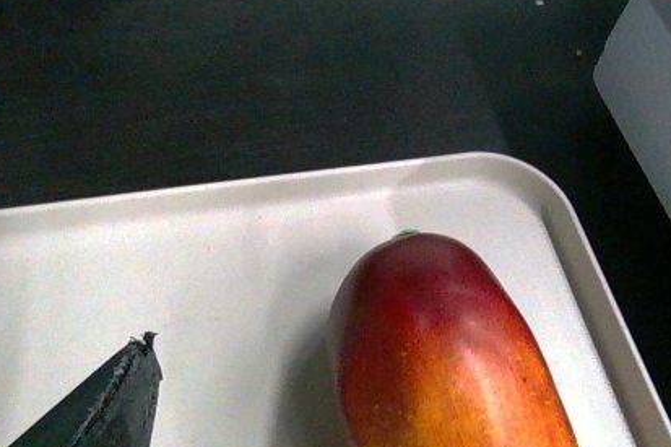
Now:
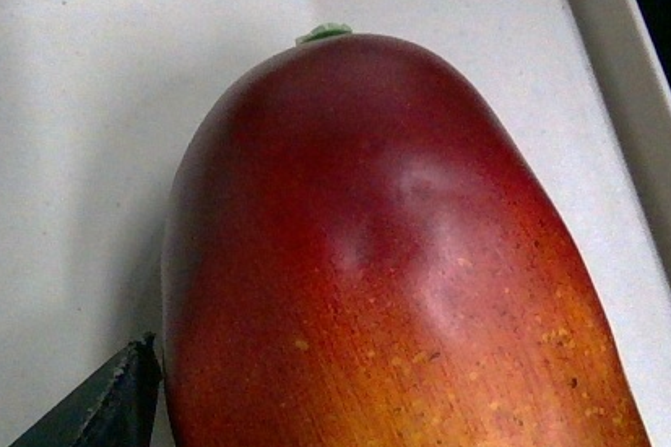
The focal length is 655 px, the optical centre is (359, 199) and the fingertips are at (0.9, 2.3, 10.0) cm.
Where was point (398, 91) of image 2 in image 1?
[445, 256]
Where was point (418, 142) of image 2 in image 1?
[454, 277]
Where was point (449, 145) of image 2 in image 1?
[468, 279]
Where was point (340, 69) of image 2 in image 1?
[416, 247]
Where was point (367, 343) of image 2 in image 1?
[432, 352]
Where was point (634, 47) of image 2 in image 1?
[580, 247]
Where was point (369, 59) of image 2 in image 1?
[430, 243]
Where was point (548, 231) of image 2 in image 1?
[514, 318]
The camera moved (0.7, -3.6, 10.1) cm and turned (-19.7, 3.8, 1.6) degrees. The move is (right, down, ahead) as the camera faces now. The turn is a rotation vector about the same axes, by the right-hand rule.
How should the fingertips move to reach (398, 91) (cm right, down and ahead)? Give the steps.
Match in image 1: (445, 256)
Lens distortion: small
With the camera's turn undone = (445, 256) rotated by (19.7, -3.8, -1.6) degrees = (401, 25)
Shift in y = 25 − 91 = -66 px
Pixels from centre = 25 − 199 = -174 px
Depth = (focal length × move down − pixels from centre × move ahead) ÷ shift = (655 × (-3.6) − (-174) × 10.1) ÷ (-66) = (-2358 − (-1757.4)) ÷ (-66) = -600.6 ÷ (-66) = 9.1 cm
Right of the camera = (x − centre x) × depth ÷ focal length = (398 − 359) × 9.1 ÷ 655 = 0.5 cm
Down from the camera = (y − centre y) × depth ÷ focal length = (91 − 199) × 9.1 ÷ 655 = -1.5 cm
Offset = (right, down, depth) − fingertips = (0.5, -1.5, 9.1) − (0.9, 2.3, 10.0) = (-0.4, -3.8, -0.9) cm
If I closed now, would that point be between the fingertips? no
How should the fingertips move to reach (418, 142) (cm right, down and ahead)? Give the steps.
Match in image 1: (454, 277)
Lens distortion: small
With the camera's turn undone = (454, 277) rotated by (19.7, -3.8, -1.6) degrees = (410, 47)
Shift in y = 47 − 142 = -95 px
Pixels from centre = 47 − 199 = -152 px
Depth = (focal length × move down − pixels from centre × move ahead) ÷ shift = (655 × (-3.6) − (-152) × 10.1) ÷ (-95) = (-2358 − (-1535.2)) ÷ (-95) = -822.8 ÷ (-95) = 8.7 cm
Right of the camera = (x − centre x) × depth ÷ focal length = (418 − 359) × 8.7 ÷ 655 = 0.8 cm
Down from the camera = (y − centre y) × depth ÷ focal length = (142 − 199) × 8.7 ÷ 655 = -0.8 cm
Offset = (right, down, depth) − fingertips = (0.8, -0.8, 8.7) − (0.9, 2.3, 10.0) = (-0.1, -3.1, -1.3) cm
If I closed now, would that point be between the fingertips? no
